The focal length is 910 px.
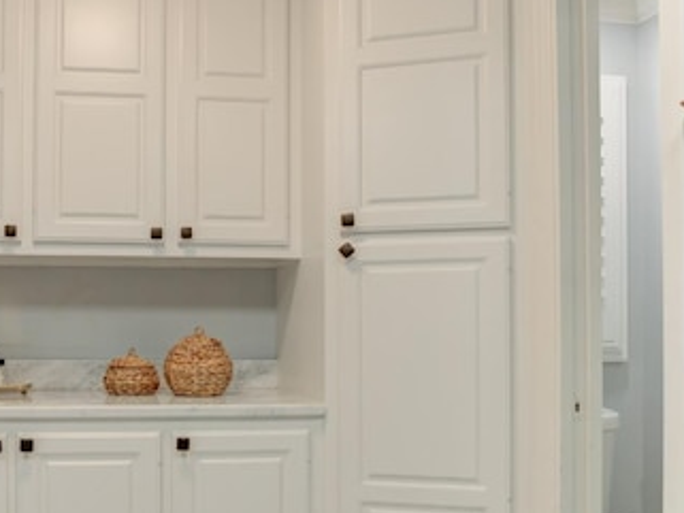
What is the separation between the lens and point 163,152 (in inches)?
115

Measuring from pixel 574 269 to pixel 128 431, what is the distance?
130cm

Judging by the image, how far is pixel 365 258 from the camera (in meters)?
2.56

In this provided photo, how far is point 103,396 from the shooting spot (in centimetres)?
289

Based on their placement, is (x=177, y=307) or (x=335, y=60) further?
(x=177, y=307)

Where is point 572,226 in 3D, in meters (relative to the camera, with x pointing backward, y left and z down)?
(-2.40, -0.59, -0.08)

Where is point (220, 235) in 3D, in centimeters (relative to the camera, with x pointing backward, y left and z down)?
(-292, 39, -7)

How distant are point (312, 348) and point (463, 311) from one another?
506 mm

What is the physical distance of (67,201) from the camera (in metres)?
2.84

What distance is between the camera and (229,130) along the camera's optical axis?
2.96m

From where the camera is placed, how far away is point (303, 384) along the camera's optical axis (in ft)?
9.29

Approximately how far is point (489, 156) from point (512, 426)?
73 cm

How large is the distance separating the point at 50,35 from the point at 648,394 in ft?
7.85

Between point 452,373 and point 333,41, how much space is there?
1.00m

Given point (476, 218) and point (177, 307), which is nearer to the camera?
point (476, 218)

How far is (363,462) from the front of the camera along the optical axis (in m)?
2.54

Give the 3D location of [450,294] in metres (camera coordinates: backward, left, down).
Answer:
(-2.48, -0.29, 0.11)

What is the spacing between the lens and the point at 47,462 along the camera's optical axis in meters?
2.51

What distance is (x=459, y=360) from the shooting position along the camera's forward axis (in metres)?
2.46

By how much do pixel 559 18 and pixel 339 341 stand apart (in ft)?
3.38
